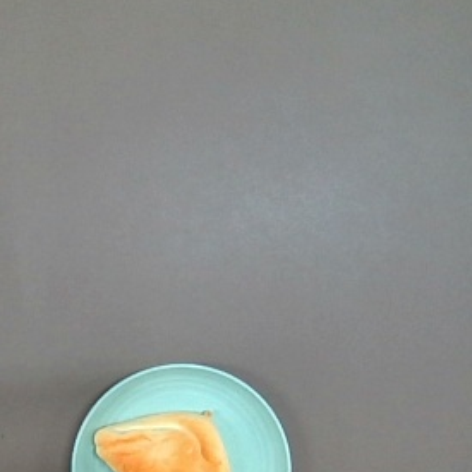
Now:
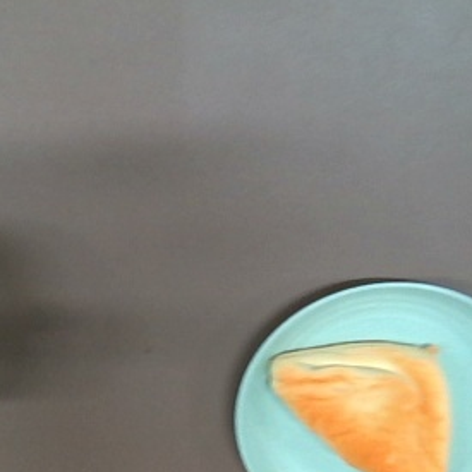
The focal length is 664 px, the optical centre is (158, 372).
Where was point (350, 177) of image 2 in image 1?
[134, 298]
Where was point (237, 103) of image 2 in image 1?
[52, 254]
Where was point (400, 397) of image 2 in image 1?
[184, 444]
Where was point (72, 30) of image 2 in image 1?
out of view
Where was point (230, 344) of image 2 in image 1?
[64, 424]
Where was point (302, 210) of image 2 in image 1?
[105, 322]
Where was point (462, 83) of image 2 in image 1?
[195, 234]
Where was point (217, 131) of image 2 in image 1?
[40, 272]
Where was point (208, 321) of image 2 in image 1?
[46, 408]
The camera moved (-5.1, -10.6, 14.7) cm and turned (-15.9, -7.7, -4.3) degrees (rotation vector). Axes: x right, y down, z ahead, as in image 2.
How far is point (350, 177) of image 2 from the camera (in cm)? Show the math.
In image 1: (134, 298)
Lens distortion: small
With the camera's turn undone = (134, 298) rotated by (15.9, 7.7, 4.3) degrees = (239, 101)
Shift in x = 239 − 350 = -111 px
Pixels from centre = 239 − 158 = 81 px
Depth = (focal length × move right − pixels from centre × move ahead) ÷ shift = (664 × (-5.1) − 81 × 14.7) ÷ (-111) = (-3386.4 − 1190.7) ÷ (-111) = -4577.1 ÷ (-111) = 41.2 cm
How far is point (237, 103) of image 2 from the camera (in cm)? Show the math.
In image 1: (52, 254)
Lens distortion: small
With the camera's turn undone = (52, 254) rotated by (15.9, 7.7, 4.3) degrees = (154, 46)
Shift in x = 154 − 237 = -83 px
Pixels from centre = 154 − 158 = -4 px
Depth = (focal length × move right − pixels from centre × move ahead) ÷ shift = (664 × (-5.1) − (-4) × 14.7) ÷ (-83) = (-3386.4 − (-58.8)) ÷ (-83) = -3327.6 ÷ (-83) = 40.1 cm
